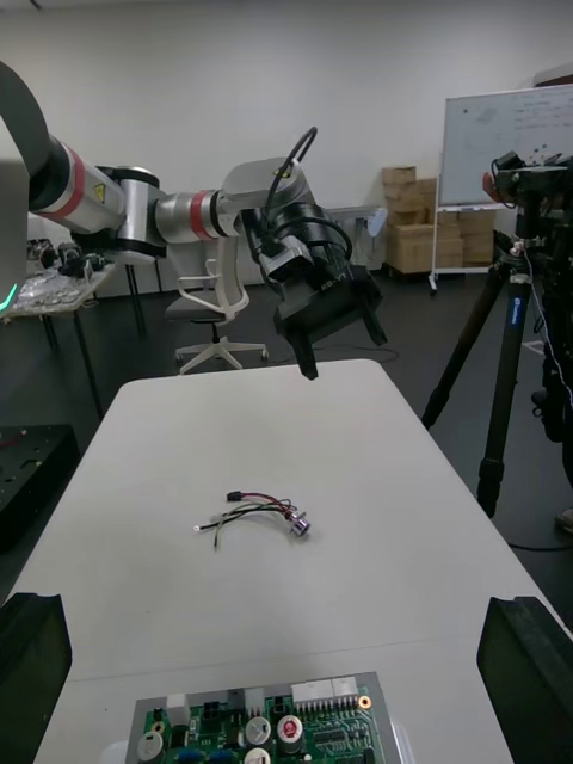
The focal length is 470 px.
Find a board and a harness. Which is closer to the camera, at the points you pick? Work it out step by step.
Board: at (264, 722), depth ~ 33.1 cm
Harness: at (299, 523), depth ~ 73.9 cm
Comparison: 33.1 < 73.9
Closer: board
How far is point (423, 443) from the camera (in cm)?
94.2
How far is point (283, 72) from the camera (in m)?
4.38
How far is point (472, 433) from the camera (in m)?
2.41
